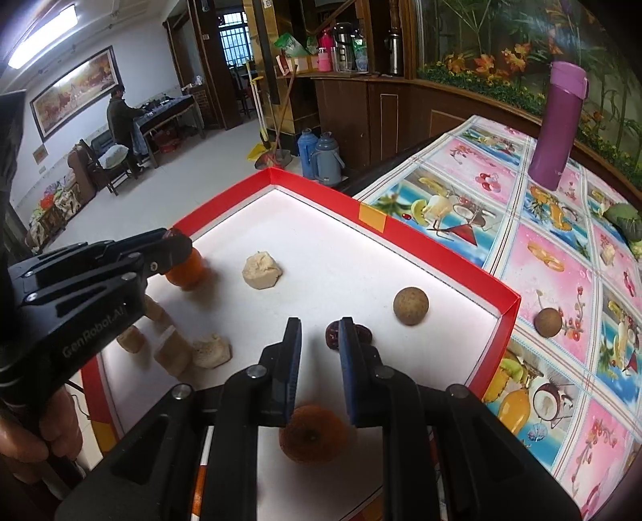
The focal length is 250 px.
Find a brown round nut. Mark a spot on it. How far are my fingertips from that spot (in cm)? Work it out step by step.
Where the fingertips would meet: pixel (320, 332), depth: about 12.9 cm
Brown round nut: pixel (411, 304), depth: about 13.3 cm
Ahead = object depth - fingertip depth = 13.3 - 12.9 = 0.4 cm
Right of the fingertips: about 5.2 cm
Down from the fingertips: about -1.4 cm
Straight-line distance = sqrt(ahead^2 + right^2 + down^2) = sqrt(0.4^2 + 5.2^2 + (-1.4)^2) = 5.4 cm
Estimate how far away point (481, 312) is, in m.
0.139
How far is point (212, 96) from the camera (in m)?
2.616
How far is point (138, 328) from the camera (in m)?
0.162
